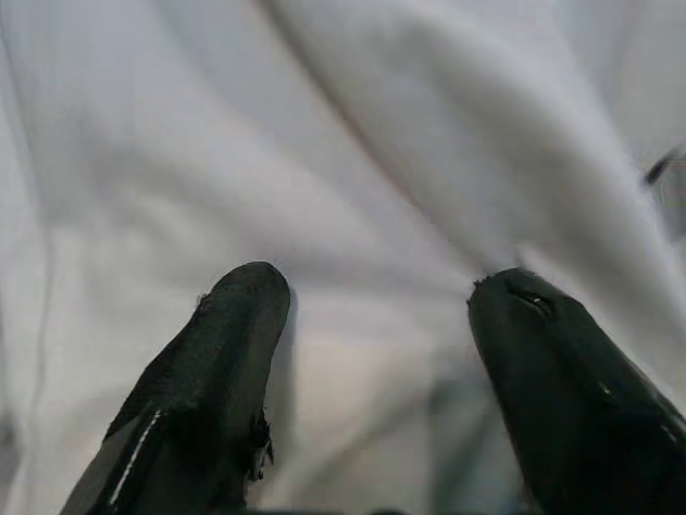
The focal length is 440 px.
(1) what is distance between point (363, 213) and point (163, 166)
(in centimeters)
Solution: ~5.4 cm.
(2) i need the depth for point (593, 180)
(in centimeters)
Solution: ~8.6 cm.
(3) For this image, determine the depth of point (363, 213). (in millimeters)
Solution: ~105 mm.
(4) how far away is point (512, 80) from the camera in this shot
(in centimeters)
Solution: ~8.2 cm.
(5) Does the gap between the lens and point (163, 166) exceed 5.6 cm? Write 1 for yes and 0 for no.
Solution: 1
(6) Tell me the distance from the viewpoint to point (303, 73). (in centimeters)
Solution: ~10.3 cm.
